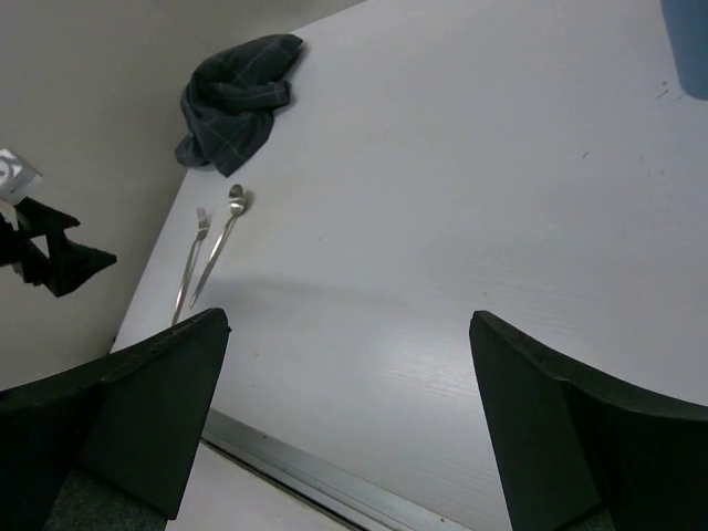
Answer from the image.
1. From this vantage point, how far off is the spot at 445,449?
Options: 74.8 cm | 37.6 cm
37.6 cm
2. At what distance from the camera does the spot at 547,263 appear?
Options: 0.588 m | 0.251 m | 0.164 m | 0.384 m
0.384 m
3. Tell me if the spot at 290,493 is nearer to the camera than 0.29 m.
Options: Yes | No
No
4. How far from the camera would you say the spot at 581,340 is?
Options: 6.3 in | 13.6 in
13.6 in
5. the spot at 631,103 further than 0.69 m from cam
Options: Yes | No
No
